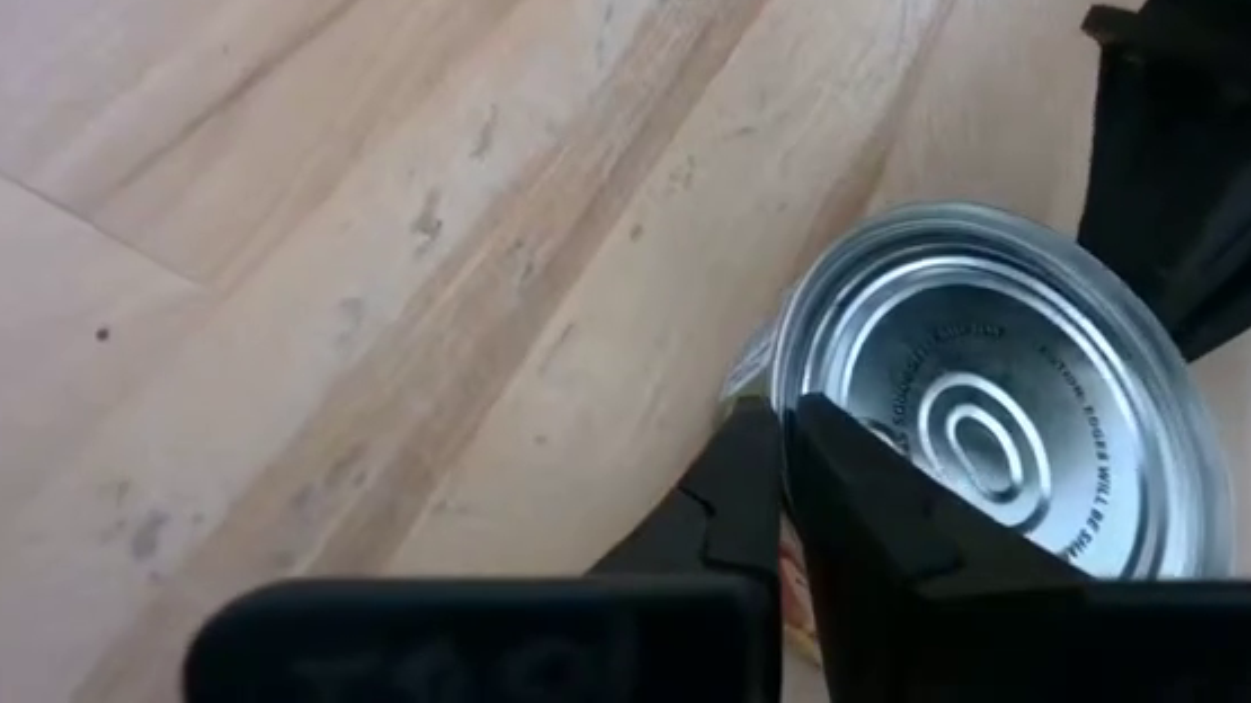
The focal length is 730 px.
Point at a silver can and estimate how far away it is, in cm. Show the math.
Location: (963, 330)
Edge pixels: (808, 272), (1224, 478)
Apparent size = √((1224 − 808)² + (478 − 272)²) = 464 px
True size ≈ 7.4 cm
Depth = focal length × true size / apparent size = 730 × 7.4 / 464 = 11.6 cm
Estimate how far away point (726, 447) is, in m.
0.085
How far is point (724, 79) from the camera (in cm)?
13.6
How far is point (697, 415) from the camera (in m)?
0.116
